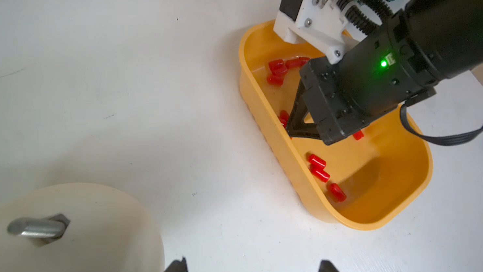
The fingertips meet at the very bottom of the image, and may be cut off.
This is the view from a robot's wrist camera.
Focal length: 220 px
- L/R offset to the yellow tray at [380, 166] from the tips? Use centimetres.
= right: 17.7
- What's the along-axis gap between the gripper tips and the yellow tray at [380, 166]? Use centimetres. Just the number.
= 19.5
